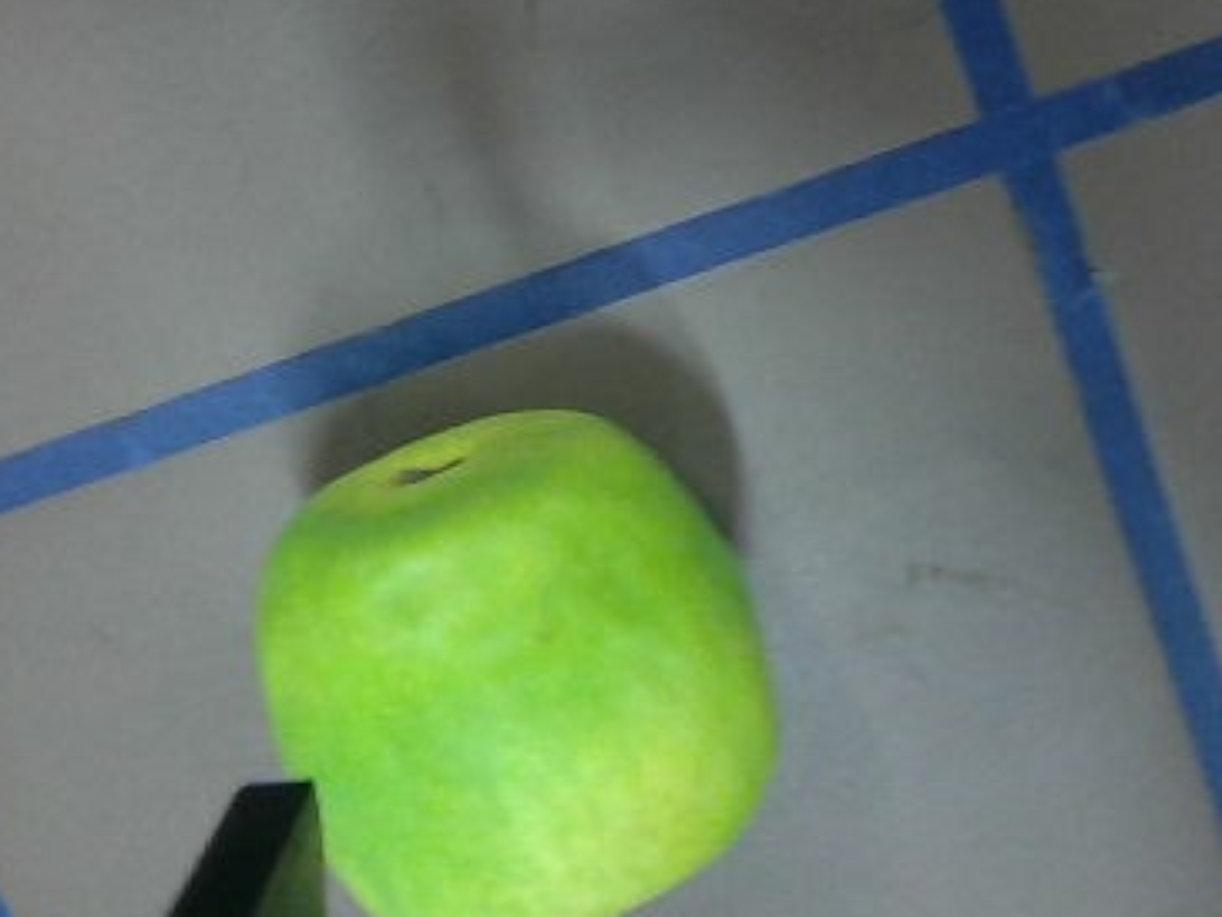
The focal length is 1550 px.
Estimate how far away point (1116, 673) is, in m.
0.277
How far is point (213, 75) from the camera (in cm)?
25.1
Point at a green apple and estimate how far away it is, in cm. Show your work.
Pixel: (518, 700)
Endpoints: (415, 445), (620, 912)
Size in pixels = √((620 - 415)² + (912 - 445)²) = 510 px
True size ≈ 7.5 cm
Distance from the camera = focal length × true size / size in pixels = 1550 × 7.5 / 510 = 22.8 cm
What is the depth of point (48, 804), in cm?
28.3
